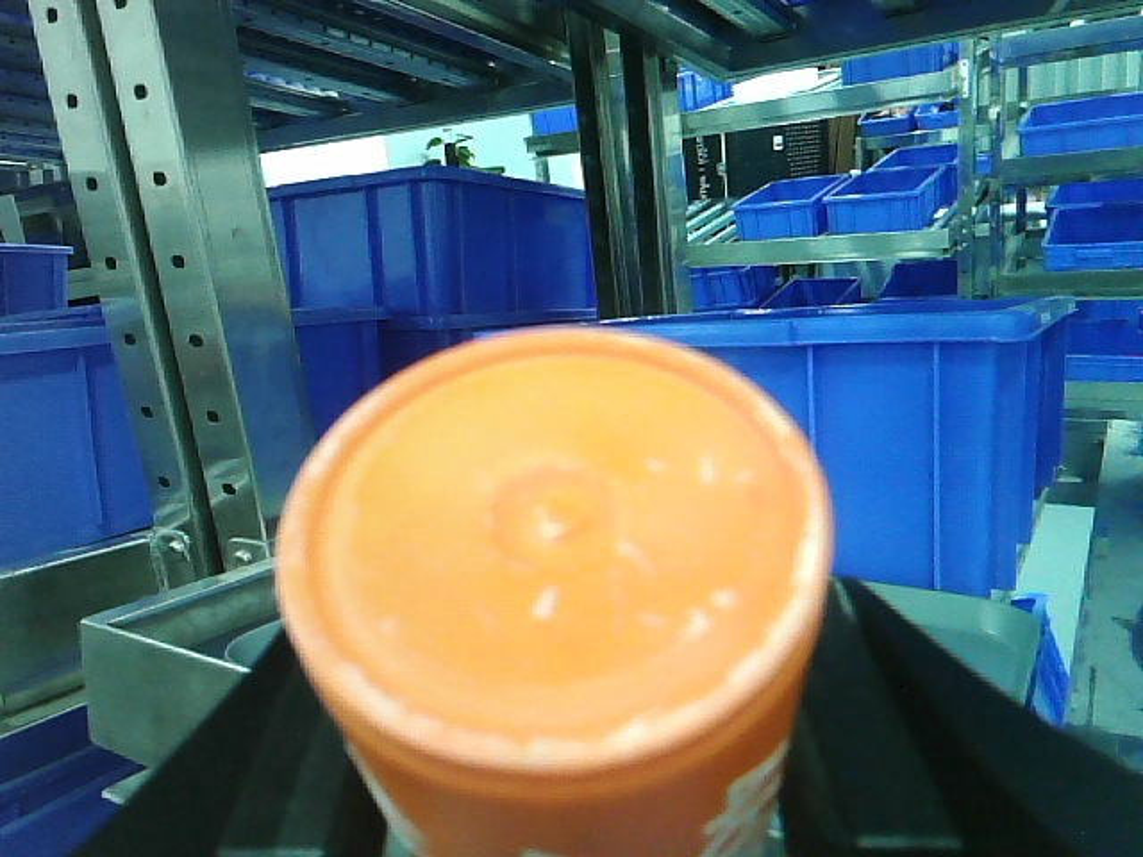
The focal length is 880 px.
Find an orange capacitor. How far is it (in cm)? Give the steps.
Location: (554, 536)
Edges: (277, 592), (825, 592)
Apparent size = 825 - 277 = 548 px
True size ~ 4.8 cm
Distance from the camera = focal length * true size / apparent size = 880 * 4.8 / 548 = 7.7 cm
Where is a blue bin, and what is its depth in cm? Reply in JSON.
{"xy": [892, 431], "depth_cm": 49.3}
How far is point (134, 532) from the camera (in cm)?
67.6
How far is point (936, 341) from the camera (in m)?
0.470
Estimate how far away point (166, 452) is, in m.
0.609
